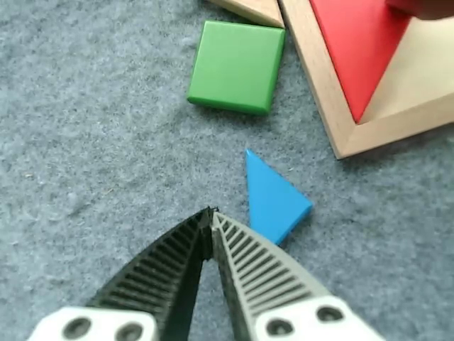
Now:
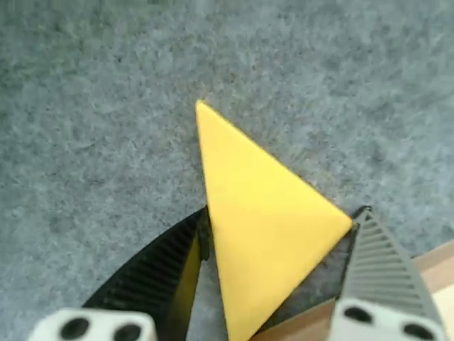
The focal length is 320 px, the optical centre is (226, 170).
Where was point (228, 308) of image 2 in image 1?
out of view
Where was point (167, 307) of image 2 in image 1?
on the gripper
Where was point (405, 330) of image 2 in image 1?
on the gripper
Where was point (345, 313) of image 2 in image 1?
on the gripper
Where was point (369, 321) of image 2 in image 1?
on the gripper
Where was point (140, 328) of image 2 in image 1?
on the gripper
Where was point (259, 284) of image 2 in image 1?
out of view
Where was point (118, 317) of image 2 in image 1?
on the gripper
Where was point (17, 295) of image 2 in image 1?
out of view
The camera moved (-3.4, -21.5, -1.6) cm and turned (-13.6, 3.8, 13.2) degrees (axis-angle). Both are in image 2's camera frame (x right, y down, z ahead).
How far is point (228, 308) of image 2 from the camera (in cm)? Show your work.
Match in image 1: out of view, so can't triangulate
Depth: about 12.4 cm
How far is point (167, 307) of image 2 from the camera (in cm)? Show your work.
Match in image 1: it moves with the camera, so can't triangulate
Depth: about 8.1 cm
